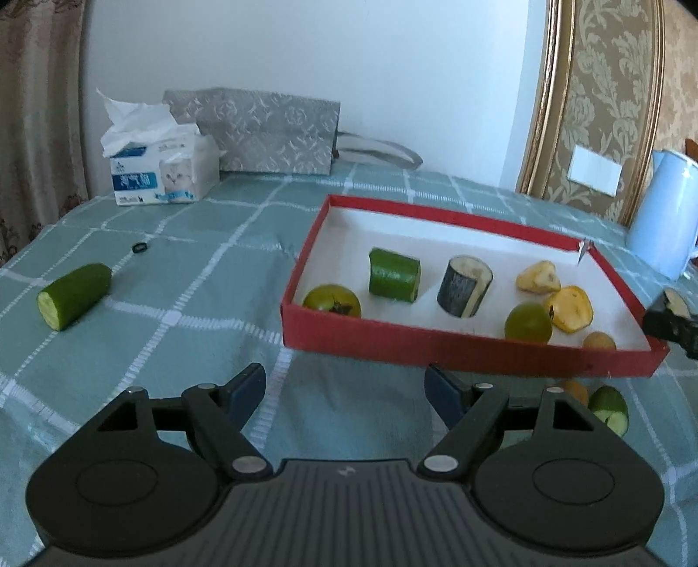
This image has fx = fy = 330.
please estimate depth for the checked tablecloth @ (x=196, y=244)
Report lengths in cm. 28.7 centimeters
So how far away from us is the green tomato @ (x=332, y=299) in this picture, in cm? 18.3 centimeters
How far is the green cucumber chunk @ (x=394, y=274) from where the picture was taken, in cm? 22.6 centimeters
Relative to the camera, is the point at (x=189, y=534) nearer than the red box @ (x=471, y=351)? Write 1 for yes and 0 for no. 1
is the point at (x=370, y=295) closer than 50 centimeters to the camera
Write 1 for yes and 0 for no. 1
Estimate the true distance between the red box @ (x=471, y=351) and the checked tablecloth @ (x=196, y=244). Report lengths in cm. 25.4 centimeters
